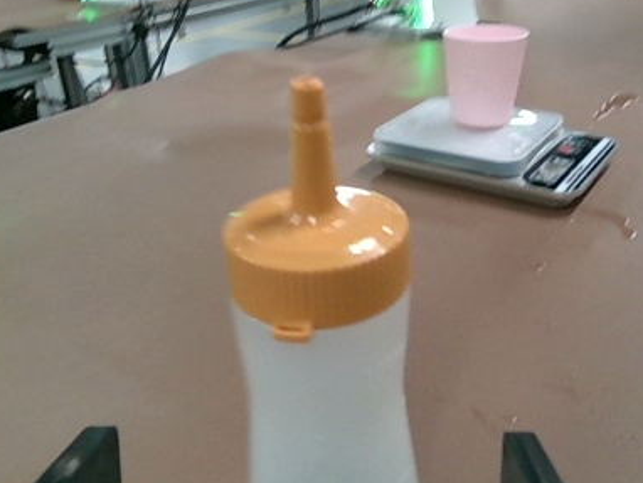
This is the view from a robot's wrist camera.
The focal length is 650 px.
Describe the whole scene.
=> A squeeze bottle with an orange nozzle cap stands in front on a brown surface, with two dark gripper fingers at the bottom edge. Behind it, a pink cup sits on a digital scale, with some wet spots nearby. Metal framing, cables and a green glow are visible in the background.
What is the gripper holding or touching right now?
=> Nothing that can be seen; its fingers are apart.
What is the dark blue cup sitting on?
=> The cup is pink, not dark blue, and it is sitting on a digital scale.
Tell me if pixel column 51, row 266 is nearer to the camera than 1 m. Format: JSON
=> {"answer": true}
